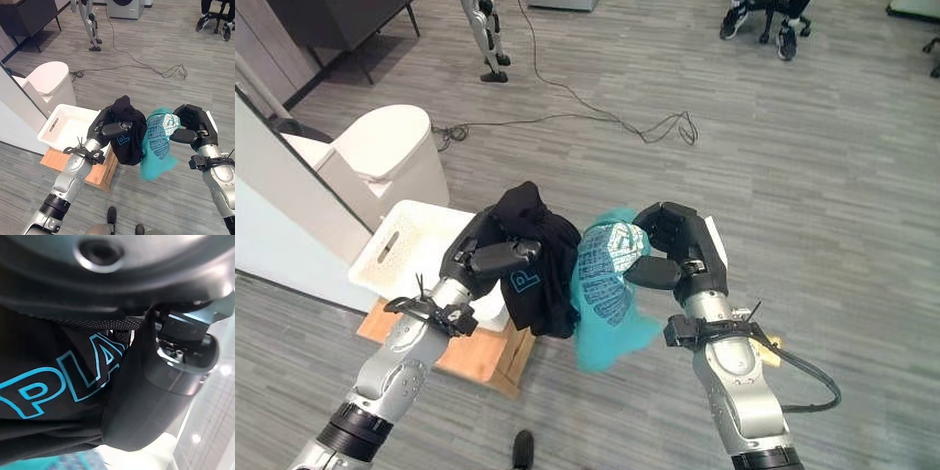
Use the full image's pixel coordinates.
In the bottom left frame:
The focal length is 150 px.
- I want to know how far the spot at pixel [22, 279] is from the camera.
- Roughly 0.051 metres.
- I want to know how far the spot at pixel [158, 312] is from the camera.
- Roughly 0.071 metres.
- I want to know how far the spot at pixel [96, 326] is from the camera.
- Roughly 0.089 metres.
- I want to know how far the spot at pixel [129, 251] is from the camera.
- Roughly 0.044 metres.
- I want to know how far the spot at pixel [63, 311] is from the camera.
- Roughly 0.066 metres.
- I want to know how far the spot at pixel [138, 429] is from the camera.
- Roughly 0.081 metres.
